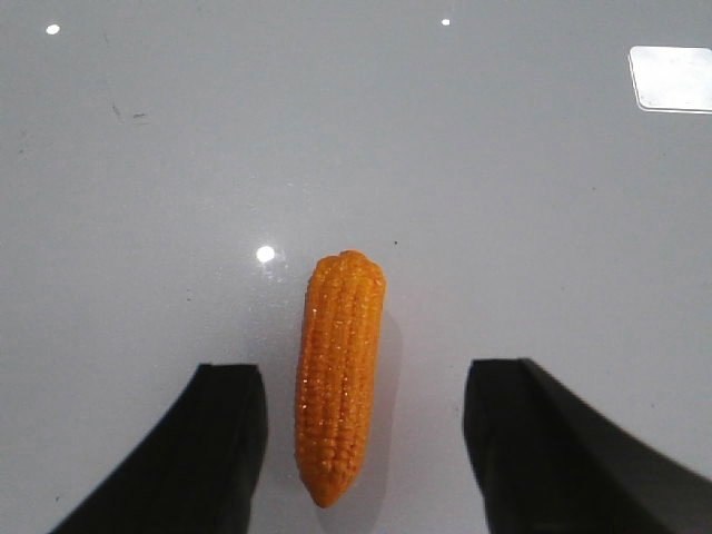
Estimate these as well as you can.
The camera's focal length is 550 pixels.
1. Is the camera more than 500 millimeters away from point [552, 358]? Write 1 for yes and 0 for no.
0
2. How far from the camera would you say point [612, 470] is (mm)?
~76 millimeters
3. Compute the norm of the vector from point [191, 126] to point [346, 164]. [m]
~0.129 meters
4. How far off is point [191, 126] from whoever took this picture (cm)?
~43.2 centimeters
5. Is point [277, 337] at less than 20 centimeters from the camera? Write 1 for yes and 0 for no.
0
